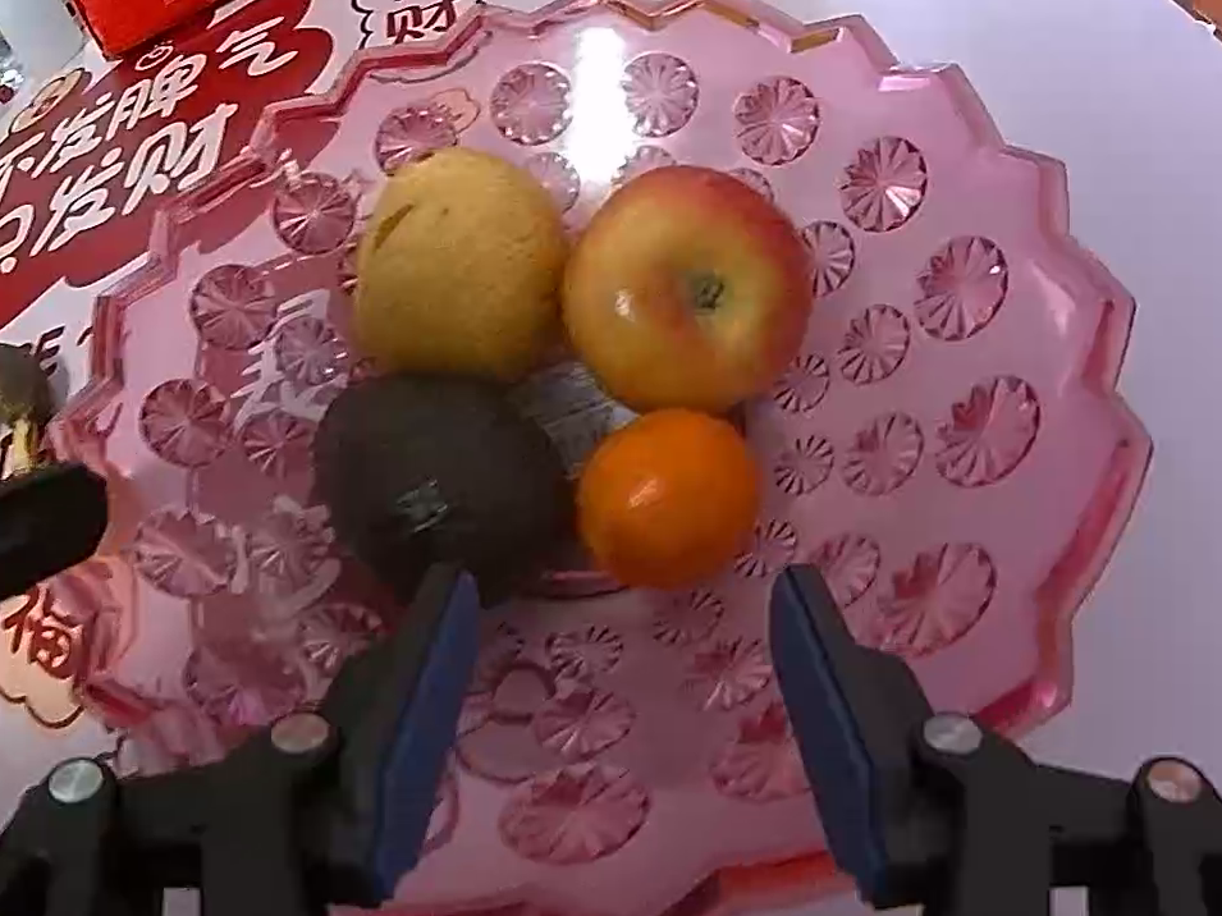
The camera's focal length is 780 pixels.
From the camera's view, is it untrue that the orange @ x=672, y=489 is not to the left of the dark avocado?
No
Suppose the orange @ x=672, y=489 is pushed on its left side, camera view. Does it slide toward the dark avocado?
No
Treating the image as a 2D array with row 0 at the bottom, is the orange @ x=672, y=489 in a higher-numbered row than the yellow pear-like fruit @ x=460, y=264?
No
